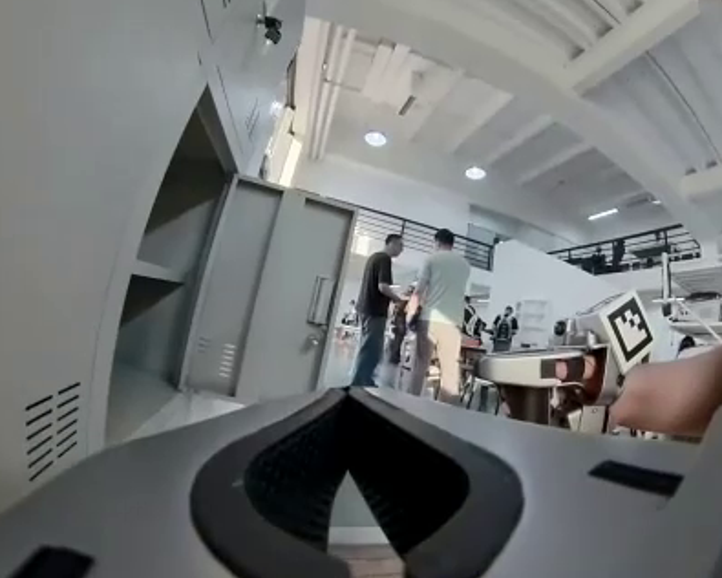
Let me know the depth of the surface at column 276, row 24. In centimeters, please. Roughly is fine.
28 cm

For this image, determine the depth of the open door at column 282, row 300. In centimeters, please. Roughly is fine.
50 cm

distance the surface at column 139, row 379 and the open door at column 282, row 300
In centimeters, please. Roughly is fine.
31 cm

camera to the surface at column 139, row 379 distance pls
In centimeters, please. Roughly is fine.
41 cm

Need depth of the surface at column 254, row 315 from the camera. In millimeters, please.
482 mm

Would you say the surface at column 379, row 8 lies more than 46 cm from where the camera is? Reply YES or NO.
YES

